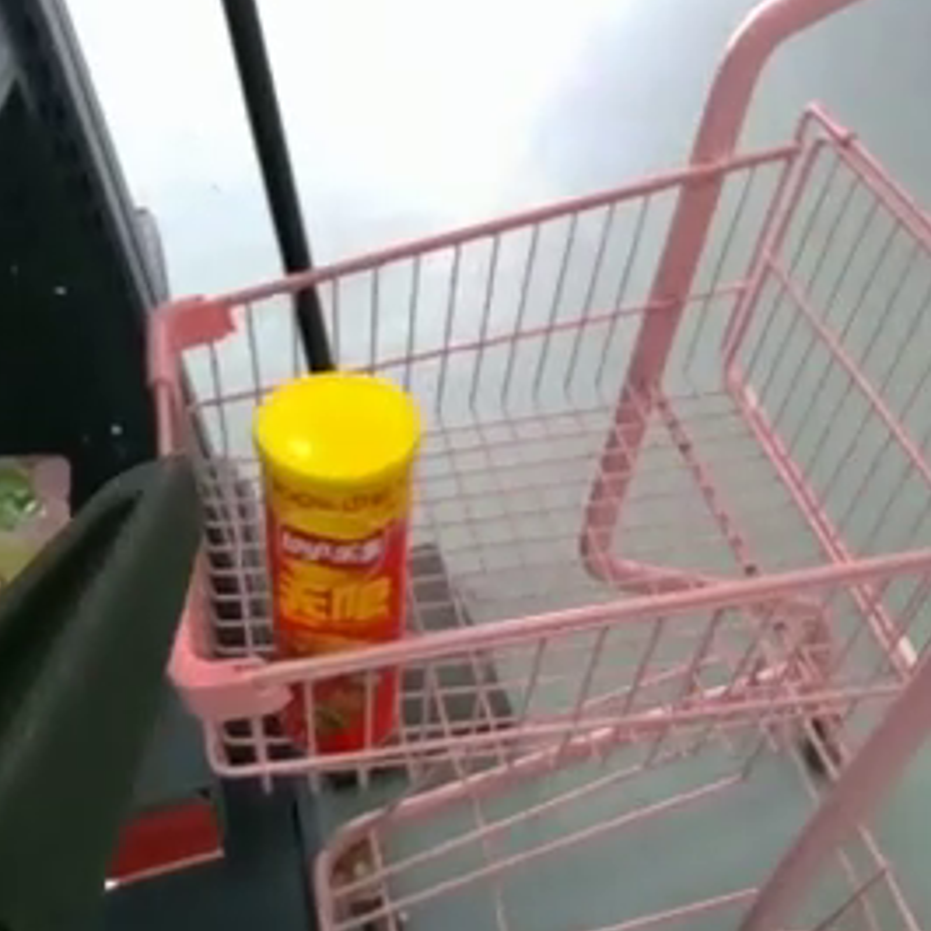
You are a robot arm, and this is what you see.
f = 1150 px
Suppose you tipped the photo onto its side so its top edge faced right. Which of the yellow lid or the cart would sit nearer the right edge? the yellow lid
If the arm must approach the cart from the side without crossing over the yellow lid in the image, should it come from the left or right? right
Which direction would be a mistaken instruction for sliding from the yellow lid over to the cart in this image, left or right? left
